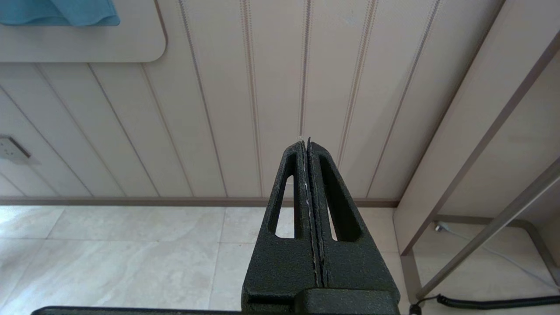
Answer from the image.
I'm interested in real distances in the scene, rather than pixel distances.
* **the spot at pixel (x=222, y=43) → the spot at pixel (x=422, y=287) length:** 792 millimetres
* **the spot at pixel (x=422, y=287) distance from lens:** 773 millimetres
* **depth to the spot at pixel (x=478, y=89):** 545 millimetres
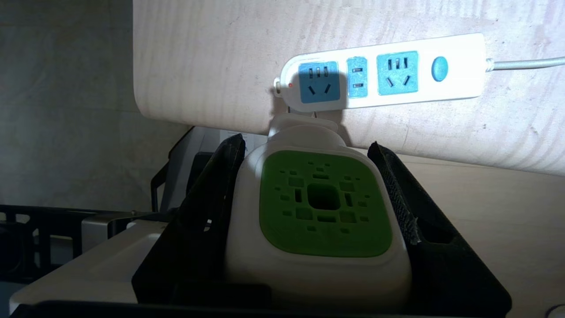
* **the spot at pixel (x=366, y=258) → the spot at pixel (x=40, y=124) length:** 1484 millimetres
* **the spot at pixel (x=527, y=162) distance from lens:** 271 millimetres
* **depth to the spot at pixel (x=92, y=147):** 1132 millimetres
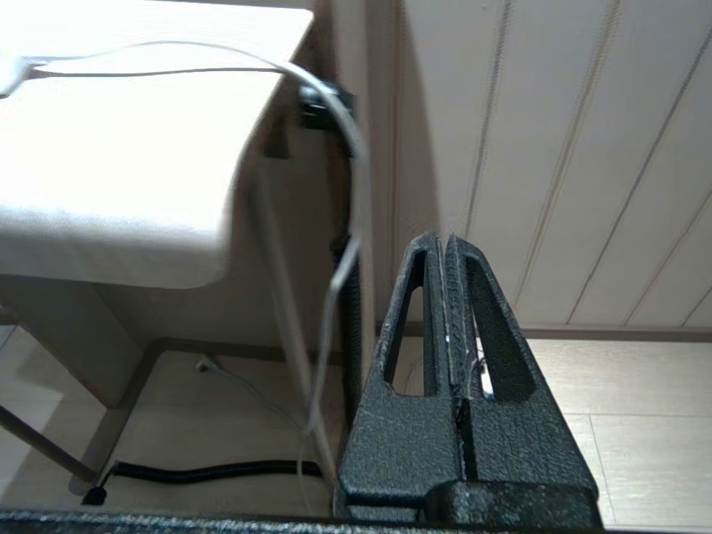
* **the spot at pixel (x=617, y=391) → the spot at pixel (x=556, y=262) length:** 318 millimetres
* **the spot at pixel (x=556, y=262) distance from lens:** 899 millimetres
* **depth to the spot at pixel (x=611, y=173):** 721 millimetres
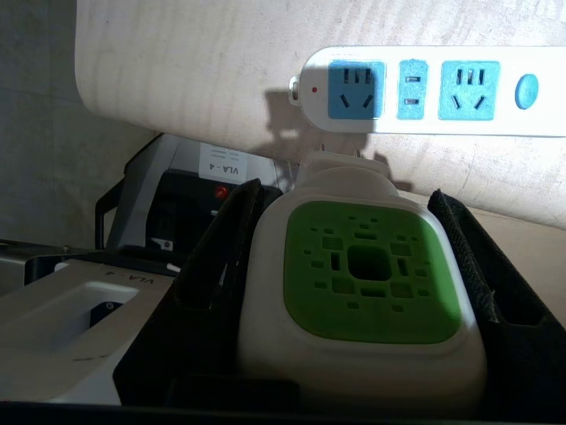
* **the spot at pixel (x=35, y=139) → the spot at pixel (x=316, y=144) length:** 1094 millimetres
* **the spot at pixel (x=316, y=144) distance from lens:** 260 millimetres
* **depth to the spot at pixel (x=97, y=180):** 1095 millimetres
